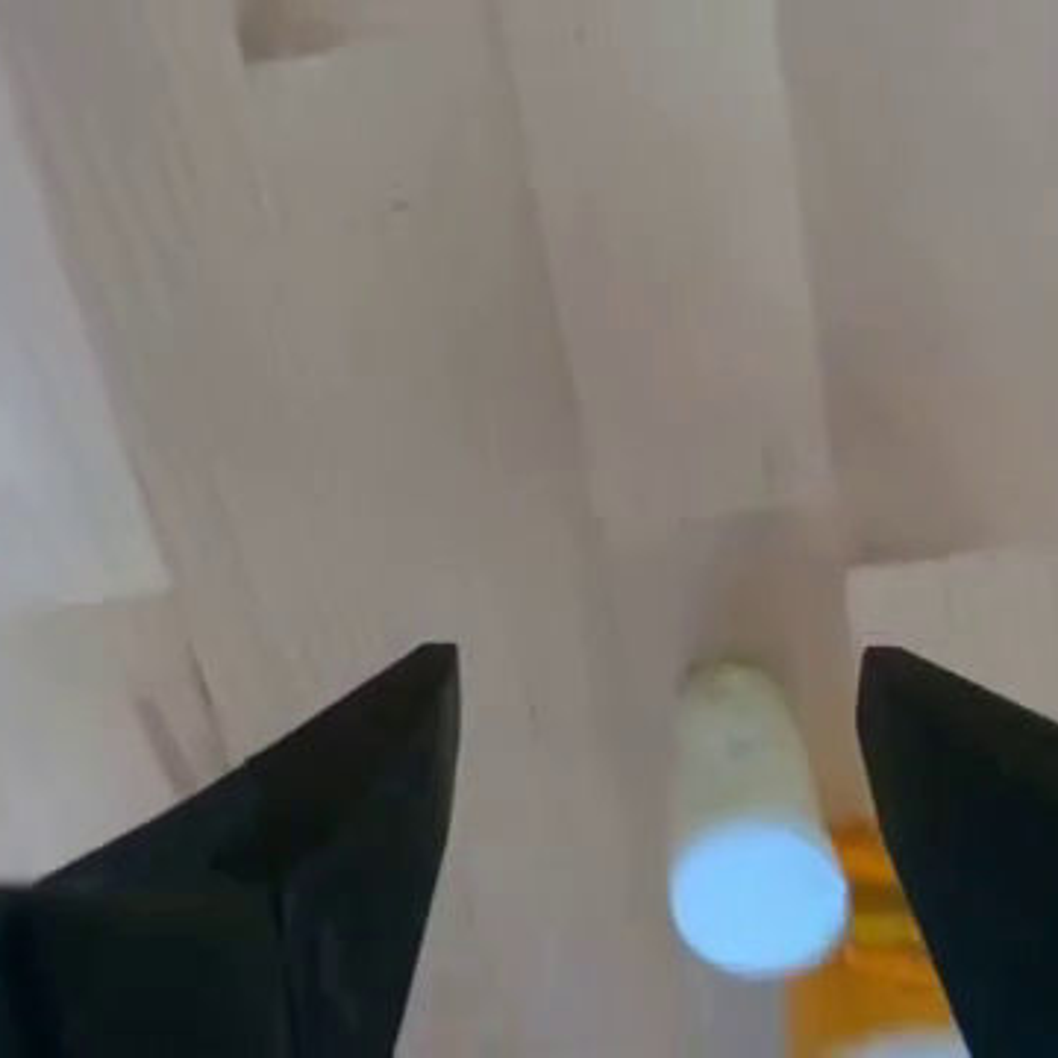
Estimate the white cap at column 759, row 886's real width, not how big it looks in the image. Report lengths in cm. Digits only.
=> 2.6
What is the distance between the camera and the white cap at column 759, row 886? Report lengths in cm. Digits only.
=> 14.2
